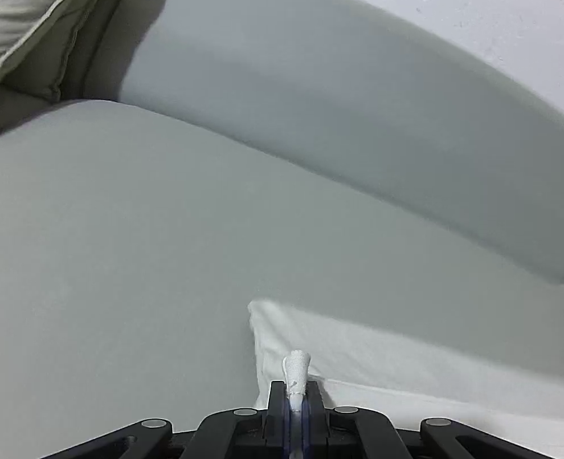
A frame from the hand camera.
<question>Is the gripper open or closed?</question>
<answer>The gripper looks closed, with its fingers together.</answer>
<question>Camera-to-point (70, 203) range in cm?</question>
<answer>37.8</answer>
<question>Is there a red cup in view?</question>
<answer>No, there is no red cup in view.</answer>
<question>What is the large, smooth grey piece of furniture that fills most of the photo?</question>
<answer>A sofa</answer>
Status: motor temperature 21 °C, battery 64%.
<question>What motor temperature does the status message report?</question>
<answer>21 °C</answer>
<question>Which one is more distant from the lens: point (221, 167) or point (260, 288)?</question>
<answer>point (221, 167)</answer>
<question>Looking at this photo, what's the depth of the sofa backrest seen at (353, 78) in cm?</question>
<answer>59.0</answer>
<question>Let me know whether point (0, 134) is farther from the camera than 20 centimetres. Answer yes or no.</question>
<answer>Yes</answer>
